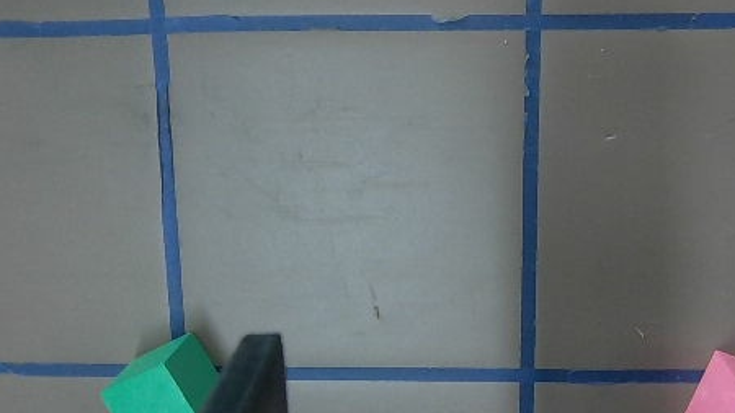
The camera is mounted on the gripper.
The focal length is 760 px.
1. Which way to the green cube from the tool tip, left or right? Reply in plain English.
Should be left.
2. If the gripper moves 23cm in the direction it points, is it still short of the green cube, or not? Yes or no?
Yes.
